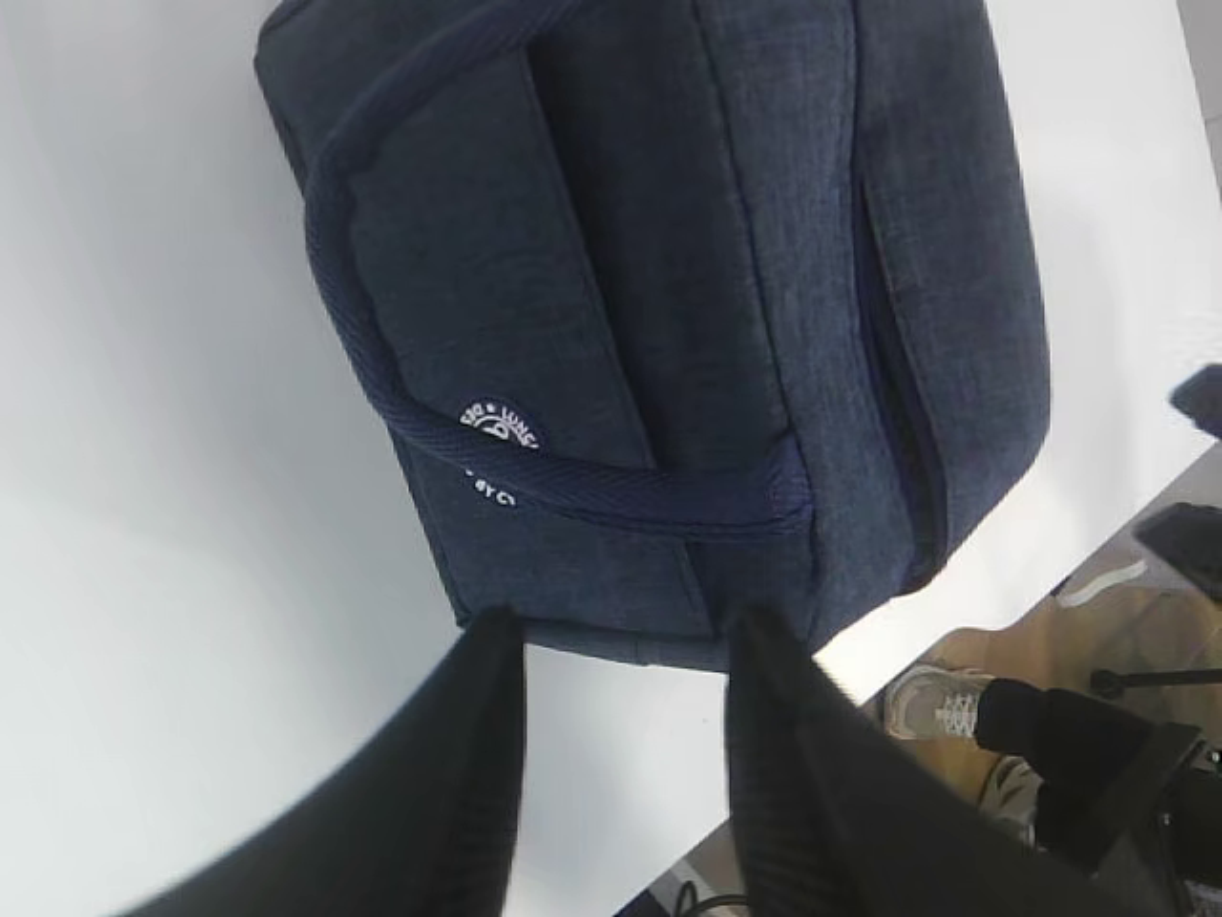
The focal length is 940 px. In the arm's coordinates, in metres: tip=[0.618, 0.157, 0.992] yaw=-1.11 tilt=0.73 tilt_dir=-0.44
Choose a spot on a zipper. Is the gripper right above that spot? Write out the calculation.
Zipper: pixel (898, 392)
Going straight down, the gripper lands at: (224, 557)
Error right in the picture: about 0.113 m
Error up in the picture: about 0.046 m
Picture right, in the arm's axes = (cos(yaw), sin(yaw)) = (cos(-1.11), sin(-1.11)) = (0.445, -0.896)
Picture up, in the arm's axes = (-sin(yaw), cos(yaw)) = (0.896, 0.445)
Move = error right * picture right + error up * picture up = 0.113 * (0.445, -0.896) + 0.046 * (0.896, 0.445) = (0.092, -0.081) m
New position = tip + move = (0.618, 0.157) + (0.092, -0.081) = (0.710, 0.076) m
Distance to move = sqrt(0.092^2 + (-0.081)^2) = 0.123 m
Lined up (within 0.02 m)? 0.123 >= 0.02, so no
